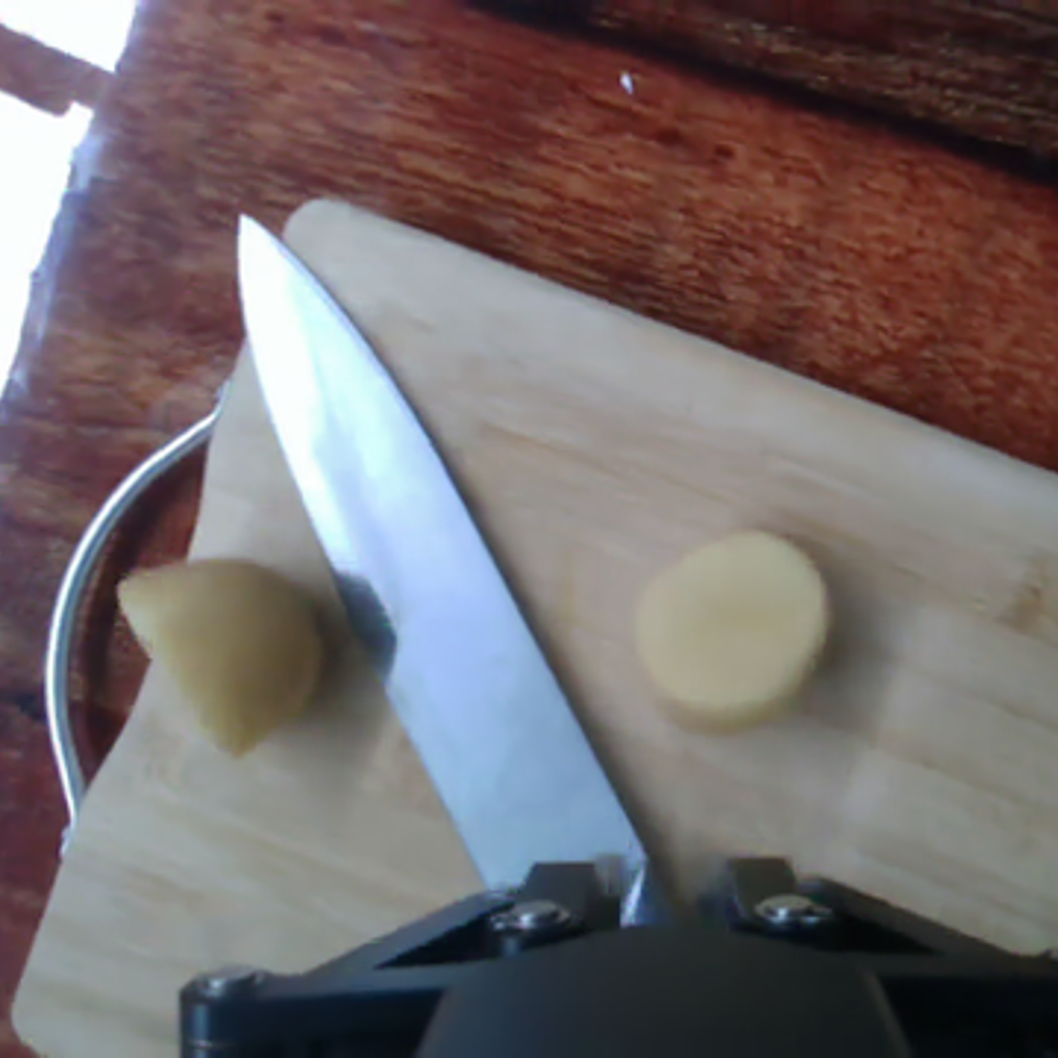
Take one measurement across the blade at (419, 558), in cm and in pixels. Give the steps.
Physical size ≈ 3.8 cm
Edges: (344, 598), (477, 529)
Size in pixels = √((477 − 344)² + (598 − 529)²) = 150 px
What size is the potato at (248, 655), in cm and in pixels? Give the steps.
Physical size ≈ 4.3 cm
Edges: (185, 566), (292, 717)
Size in pixels = √((292 − 185)² + (717 − 566)²) = 185 px
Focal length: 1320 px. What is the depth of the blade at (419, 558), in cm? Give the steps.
Depth = focal length × physical size / size in pixels = 1320 × 3.8 / 150 = 33.4 cm
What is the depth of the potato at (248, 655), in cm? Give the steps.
Depth = focal length × physical size / size in pixels = 1320 × 4.3 / 185 = 30.7 cm
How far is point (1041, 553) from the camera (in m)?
0.324
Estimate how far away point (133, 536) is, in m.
0.351
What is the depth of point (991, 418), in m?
0.339
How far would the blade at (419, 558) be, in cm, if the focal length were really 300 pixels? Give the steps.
Depth = focal length × physical size / size in pixels = 300 × 3.8 / 150 = 7.6 cm
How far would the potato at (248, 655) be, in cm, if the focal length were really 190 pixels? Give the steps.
Depth = focal length × physical size / size in pixels = 190 × 4.3 / 185 = 4.4 cm
